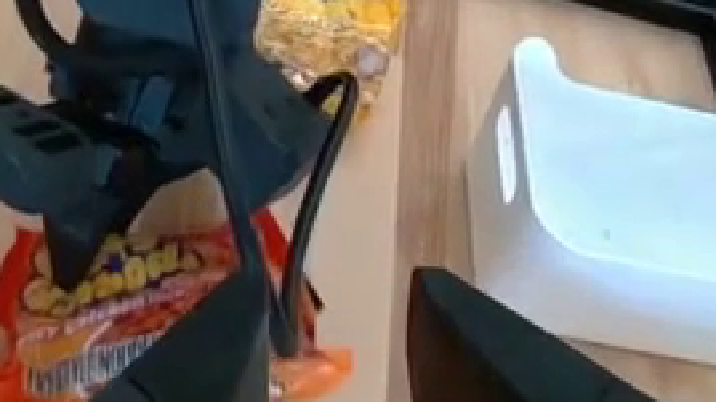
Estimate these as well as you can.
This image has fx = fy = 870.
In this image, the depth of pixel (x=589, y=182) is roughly 0.535 m.
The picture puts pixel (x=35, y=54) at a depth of 0.465 m.
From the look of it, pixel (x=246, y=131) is 0.298 m from the camera.
